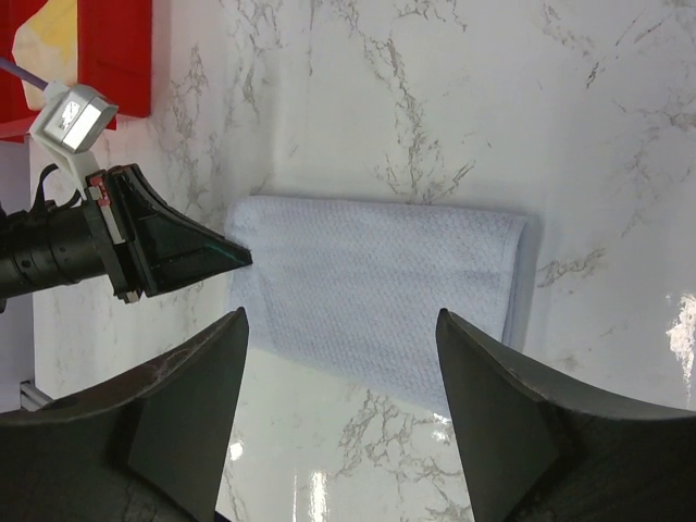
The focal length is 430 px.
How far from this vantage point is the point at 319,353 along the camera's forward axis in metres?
0.347

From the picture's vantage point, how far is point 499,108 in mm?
260

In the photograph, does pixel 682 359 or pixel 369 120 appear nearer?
pixel 682 359

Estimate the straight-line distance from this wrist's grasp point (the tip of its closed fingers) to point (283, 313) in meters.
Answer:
0.215

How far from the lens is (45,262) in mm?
305

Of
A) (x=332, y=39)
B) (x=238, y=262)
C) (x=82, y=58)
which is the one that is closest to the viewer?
(x=332, y=39)

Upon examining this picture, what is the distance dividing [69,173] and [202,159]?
14.7 cm

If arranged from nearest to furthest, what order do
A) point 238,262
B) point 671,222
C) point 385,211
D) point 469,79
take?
point 671,222 → point 469,79 → point 385,211 → point 238,262

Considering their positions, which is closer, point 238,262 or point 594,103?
point 594,103

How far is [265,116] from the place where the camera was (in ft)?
1.225

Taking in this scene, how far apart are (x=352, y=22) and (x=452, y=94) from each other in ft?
0.341

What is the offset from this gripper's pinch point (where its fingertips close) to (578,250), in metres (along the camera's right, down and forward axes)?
(0.134, -0.027, 0.091)

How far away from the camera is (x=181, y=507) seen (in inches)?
3.58

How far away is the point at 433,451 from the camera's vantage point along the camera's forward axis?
29.9 centimetres

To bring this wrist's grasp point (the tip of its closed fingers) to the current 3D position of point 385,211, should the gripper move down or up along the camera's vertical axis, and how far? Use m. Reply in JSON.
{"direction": "up", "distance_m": 0.057}

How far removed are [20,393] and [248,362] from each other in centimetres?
62.2

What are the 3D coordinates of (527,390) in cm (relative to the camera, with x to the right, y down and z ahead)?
(3.5, 2.4, 8.0)

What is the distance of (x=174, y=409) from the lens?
0.087m

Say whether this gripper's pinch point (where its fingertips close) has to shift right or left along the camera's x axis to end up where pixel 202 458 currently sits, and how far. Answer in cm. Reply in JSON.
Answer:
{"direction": "left", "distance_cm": 3.3}

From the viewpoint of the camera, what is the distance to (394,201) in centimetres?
30.5

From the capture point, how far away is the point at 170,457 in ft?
0.280

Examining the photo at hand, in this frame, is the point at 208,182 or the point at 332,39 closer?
the point at 332,39

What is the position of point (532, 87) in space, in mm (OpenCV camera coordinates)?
(110, -103, 249)

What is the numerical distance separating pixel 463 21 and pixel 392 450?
303 millimetres

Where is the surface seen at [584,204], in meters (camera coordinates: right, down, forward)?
(0.134, -0.032, 0.237)

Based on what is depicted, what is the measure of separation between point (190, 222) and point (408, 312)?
0.188m

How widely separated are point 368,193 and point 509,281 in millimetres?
119
